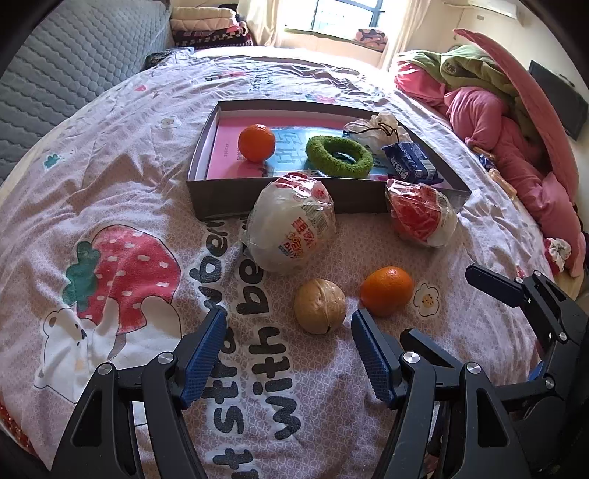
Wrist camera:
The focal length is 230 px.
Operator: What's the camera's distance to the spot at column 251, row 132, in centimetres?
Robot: 20.0 cm
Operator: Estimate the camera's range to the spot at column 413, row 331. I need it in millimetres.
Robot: 112 mm
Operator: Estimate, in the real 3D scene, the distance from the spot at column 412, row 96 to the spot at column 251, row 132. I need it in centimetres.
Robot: 92.8 cm
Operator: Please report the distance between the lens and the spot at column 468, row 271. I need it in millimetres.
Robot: 142 mm
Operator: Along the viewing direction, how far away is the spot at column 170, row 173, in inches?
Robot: 8.3 in
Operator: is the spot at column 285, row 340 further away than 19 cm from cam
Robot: no
